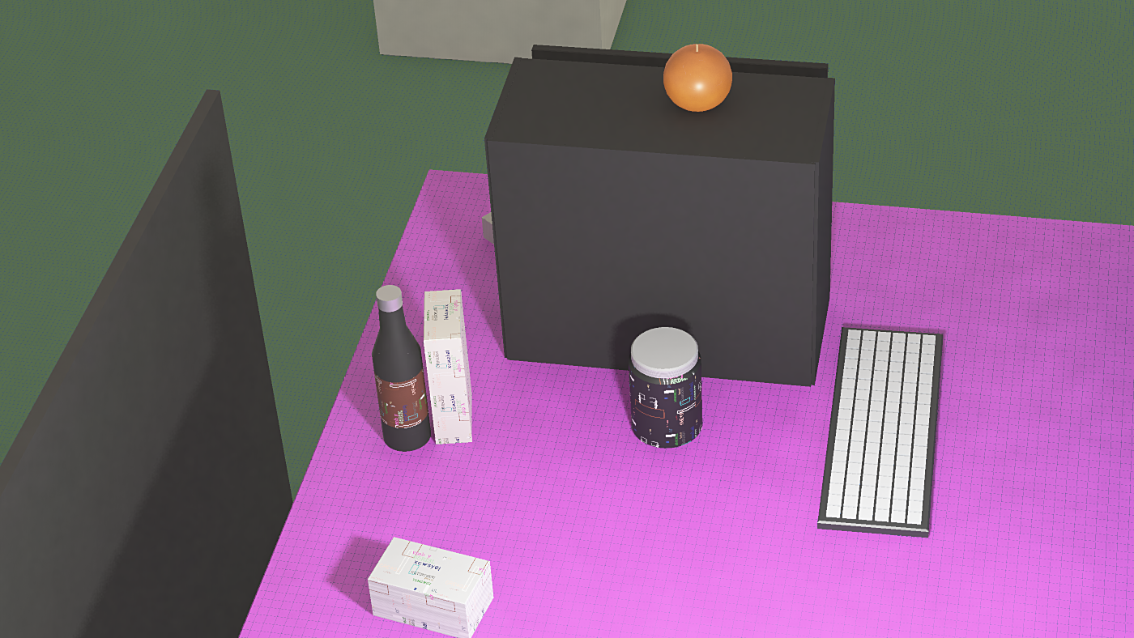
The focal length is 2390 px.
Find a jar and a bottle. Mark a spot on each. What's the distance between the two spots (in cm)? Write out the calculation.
Jar: at (665, 388), depth ≈ 287.4 cm
Bottle: at (399, 376), depth ≈ 288.7 cm
Gap in the image plane ≈ 32.1 cm
Depth gap = 288.7 − 287.4 = 1.3 cm
Total distance = √(gap in the image plane² + depth gap²) = √(32.1² + 1.3²) = 32.1 cm
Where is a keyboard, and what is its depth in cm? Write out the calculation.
Position in the image: (882, 433)
Edges: (829, 427), (935, 435)
Apparent size = √((935 − 829)² + (435 − 427)²) = 106 px
Actual size ≈ 12.9 cm
Distance from the camera = focal length × actual size / apparent size = 2390 × 12.9 / 106 = 290.9 cm
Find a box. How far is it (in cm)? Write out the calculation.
Position in the image: (448, 366)
Edges: (439, 291), (455, 442)
Apparent size = √((455 − 439)² + (442 − 291)²) = 152 px
Actual size ≈ 19.3 cm
Distance from the camera = focal length × actual size / apparent size = 2390 × 19.3 / 152 = 303.5 cm
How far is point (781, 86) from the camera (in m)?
2.919
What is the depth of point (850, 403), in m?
2.966
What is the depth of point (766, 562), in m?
2.789
